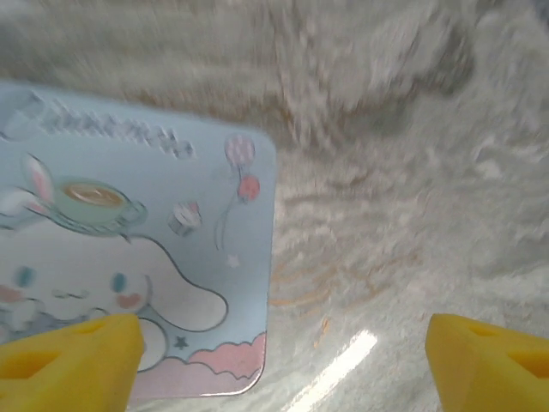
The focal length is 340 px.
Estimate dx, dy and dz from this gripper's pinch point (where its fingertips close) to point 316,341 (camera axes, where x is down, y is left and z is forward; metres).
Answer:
(0.061, -0.025, 0.147)

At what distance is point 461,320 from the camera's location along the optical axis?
0.083m

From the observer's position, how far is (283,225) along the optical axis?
0.252 metres

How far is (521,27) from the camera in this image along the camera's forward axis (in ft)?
1.330

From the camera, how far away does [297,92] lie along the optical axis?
283mm

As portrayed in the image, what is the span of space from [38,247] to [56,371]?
9.4 cm

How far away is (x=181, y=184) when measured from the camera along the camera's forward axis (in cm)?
16.0

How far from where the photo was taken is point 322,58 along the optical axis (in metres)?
0.299

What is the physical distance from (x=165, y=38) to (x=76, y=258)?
0.191 meters

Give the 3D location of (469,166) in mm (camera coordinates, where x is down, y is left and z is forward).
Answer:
(-39, -186, 326)

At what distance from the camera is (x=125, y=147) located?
0.155 meters

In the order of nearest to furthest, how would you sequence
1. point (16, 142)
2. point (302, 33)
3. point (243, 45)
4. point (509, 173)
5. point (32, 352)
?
1. point (32, 352)
2. point (16, 142)
3. point (243, 45)
4. point (302, 33)
5. point (509, 173)

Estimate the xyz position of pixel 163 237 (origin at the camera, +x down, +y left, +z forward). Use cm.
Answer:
(1.4, 5.2, 15.2)

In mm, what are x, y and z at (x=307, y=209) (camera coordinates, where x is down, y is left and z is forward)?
(3, -22, 261)

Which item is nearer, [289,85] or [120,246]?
[120,246]

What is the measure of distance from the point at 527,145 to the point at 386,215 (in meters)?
0.208

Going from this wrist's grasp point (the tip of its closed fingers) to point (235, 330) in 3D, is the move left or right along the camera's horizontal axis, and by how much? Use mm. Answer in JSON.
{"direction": "left", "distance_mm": 21}

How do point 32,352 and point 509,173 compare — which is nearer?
point 32,352

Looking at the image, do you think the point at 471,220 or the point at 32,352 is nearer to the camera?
the point at 32,352

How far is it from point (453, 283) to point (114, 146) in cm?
28.0

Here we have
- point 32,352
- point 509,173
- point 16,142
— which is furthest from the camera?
point 509,173

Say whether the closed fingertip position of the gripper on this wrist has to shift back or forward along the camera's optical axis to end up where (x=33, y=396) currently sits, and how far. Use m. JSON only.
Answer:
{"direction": "back", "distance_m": 0.037}

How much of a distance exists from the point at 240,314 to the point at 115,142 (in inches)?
3.87

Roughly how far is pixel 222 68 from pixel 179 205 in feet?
0.505

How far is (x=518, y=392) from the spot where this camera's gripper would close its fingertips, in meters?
0.053

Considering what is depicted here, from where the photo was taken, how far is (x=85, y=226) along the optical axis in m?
0.143

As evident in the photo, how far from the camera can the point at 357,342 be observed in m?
0.250
